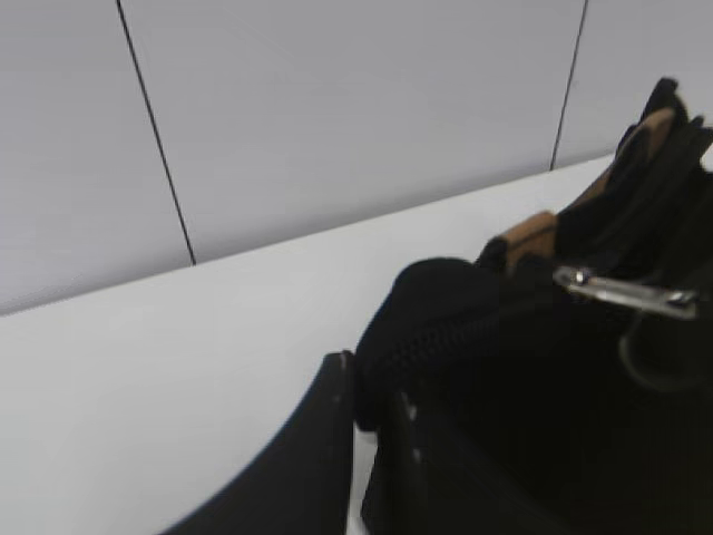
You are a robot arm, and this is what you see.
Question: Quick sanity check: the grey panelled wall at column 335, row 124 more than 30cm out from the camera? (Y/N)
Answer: Y

